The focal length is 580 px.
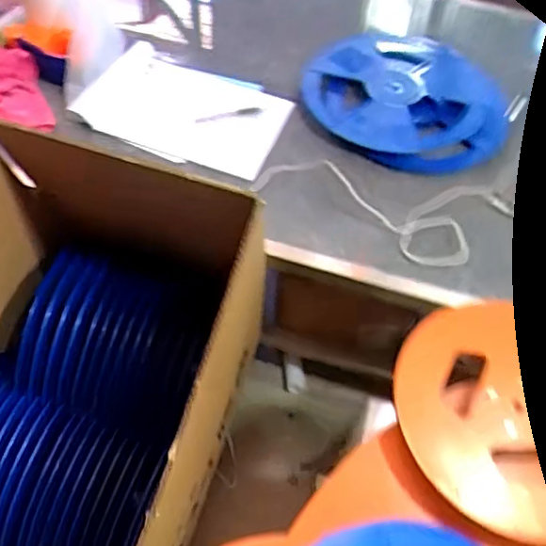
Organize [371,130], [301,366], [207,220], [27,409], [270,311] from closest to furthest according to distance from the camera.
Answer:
1. [207,220]
2. [27,409]
3. [371,130]
4. [270,311]
5. [301,366]

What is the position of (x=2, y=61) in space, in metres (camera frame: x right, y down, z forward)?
(-0.468, -0.365, 1.008)

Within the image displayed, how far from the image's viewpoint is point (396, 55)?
105.3cm

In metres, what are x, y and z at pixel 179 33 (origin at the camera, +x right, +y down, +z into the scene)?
(-0.213, -0.545, 1.326)

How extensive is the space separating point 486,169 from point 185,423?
64.2cm

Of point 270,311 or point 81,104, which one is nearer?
point 81,104

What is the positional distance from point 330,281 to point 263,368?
1.277ft

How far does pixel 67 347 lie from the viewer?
86.0 centimetres

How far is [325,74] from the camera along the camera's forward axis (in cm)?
102.0

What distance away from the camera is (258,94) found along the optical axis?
1.034 meters

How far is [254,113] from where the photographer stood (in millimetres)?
1014

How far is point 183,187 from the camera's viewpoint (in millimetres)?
687

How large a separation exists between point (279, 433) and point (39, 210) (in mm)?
607

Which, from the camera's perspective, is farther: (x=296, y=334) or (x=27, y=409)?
(x=296, y=334)

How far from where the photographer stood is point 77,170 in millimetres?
775

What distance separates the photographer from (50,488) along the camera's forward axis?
2.609 ft

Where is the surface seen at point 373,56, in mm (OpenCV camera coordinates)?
(179, -387, 1039)

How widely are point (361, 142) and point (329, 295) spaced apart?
0.269 meters

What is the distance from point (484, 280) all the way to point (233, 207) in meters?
0.411

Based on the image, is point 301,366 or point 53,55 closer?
point 53,55

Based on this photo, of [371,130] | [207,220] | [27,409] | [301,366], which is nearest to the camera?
[207,220]

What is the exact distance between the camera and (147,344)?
86.3cm

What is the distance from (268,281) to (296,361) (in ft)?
0.766
